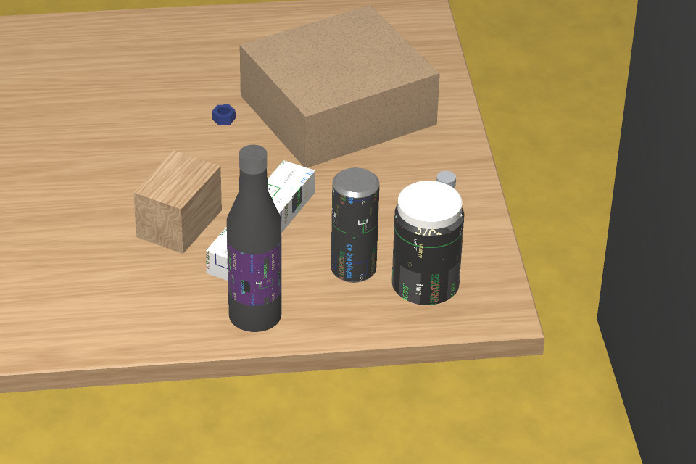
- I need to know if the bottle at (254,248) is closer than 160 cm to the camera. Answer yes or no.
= No
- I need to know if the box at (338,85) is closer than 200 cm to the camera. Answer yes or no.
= No
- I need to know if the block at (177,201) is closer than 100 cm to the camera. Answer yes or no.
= No
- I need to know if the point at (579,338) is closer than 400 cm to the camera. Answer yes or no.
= Yes
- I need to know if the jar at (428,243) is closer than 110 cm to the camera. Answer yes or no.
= No
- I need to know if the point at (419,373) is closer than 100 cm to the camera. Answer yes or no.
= No
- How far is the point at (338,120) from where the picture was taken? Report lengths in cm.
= 254
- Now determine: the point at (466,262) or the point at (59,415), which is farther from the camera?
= point at (59,415)
